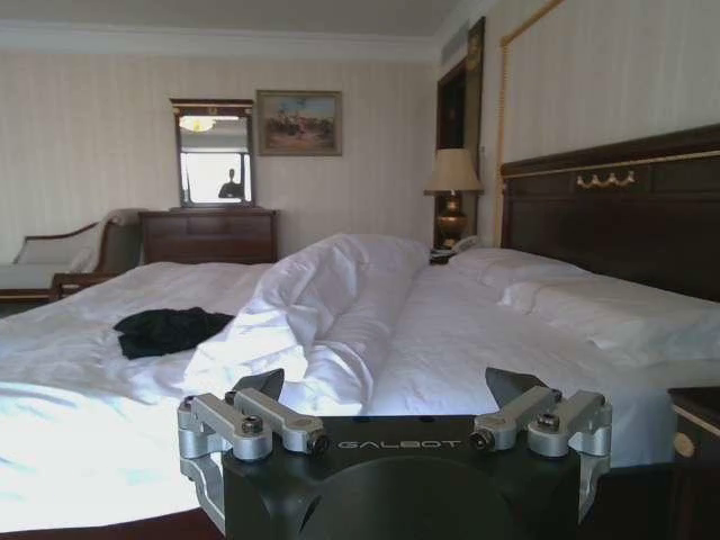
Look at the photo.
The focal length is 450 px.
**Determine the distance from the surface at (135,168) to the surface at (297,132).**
roughly 1.55 m

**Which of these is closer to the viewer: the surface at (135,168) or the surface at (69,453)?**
the surface at (69,453)

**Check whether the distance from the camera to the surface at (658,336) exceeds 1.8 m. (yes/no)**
no

